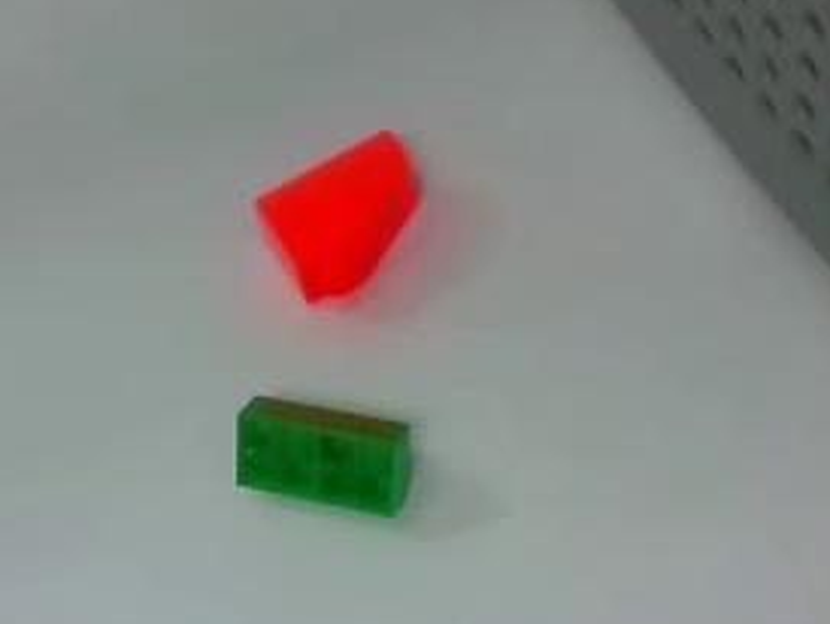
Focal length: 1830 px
longest extent of the small green block seen at <322, 455>: 33 millimetres.
viewer distance to the red block seen at <337, 219>: 363 millimetres.
width of the red block seen at <337, 219>: 31 millimetres.
the small green block seen at <322, 455> camera range: 342 millimetres.
the small green block seen at <322, 455> width, estimated: 18 millimetres.
